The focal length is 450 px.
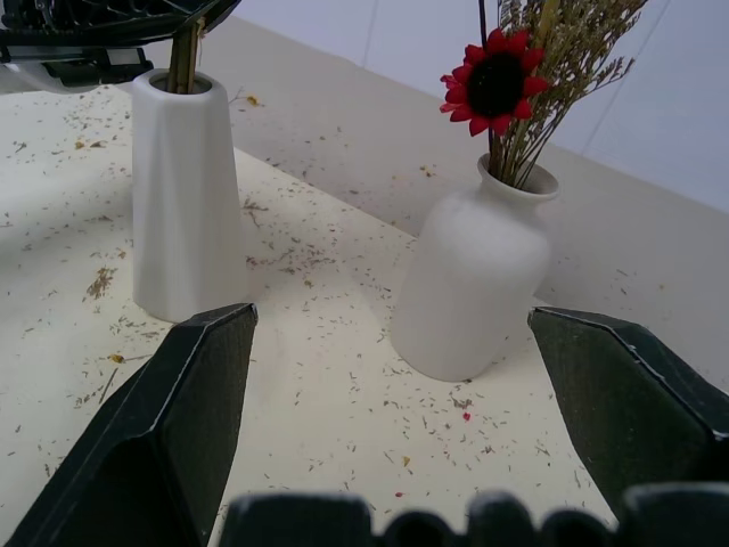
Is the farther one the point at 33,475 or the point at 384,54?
the point at 384,54

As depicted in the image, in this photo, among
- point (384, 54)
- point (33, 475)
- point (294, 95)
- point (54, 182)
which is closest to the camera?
point (33, 475)

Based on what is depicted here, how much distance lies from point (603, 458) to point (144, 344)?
25.9 cm

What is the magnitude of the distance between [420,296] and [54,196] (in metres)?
0.302

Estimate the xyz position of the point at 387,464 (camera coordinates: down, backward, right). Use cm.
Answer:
(10.6, -24.6, 1.5)

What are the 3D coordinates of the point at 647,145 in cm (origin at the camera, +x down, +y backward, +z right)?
(-17.5, -61.5, 39.8)

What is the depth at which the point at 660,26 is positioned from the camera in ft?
1.803

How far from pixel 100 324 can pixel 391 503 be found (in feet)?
0.658

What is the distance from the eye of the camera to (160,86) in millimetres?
223

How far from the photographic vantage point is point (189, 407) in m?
0.066

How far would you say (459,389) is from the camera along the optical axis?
0.969 ft

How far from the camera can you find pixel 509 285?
24.0 centimetres

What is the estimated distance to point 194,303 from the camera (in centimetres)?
27.2

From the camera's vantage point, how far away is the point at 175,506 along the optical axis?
0.063 metres

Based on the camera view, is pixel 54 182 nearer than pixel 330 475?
No

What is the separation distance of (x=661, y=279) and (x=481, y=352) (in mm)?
301

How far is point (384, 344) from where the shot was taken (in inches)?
12.26

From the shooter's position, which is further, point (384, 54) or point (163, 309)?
point (384, 54)

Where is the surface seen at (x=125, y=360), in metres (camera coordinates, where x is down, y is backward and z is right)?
(0.051, -0.259, -0.136)

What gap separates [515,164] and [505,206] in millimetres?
22

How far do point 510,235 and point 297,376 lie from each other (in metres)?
0.150

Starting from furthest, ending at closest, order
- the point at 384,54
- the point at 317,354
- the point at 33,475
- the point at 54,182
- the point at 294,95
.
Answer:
1. the point at 384,54
2. the point at 294,95
3. the point at 54,182
4. the point at 317,354
5. the point at 33,475

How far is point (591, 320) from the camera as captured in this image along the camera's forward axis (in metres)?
0.082
